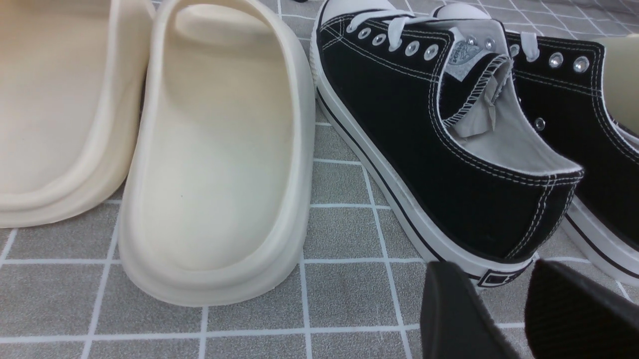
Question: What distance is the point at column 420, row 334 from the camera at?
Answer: 253 millimetres from the camera.

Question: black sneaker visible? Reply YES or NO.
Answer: YES

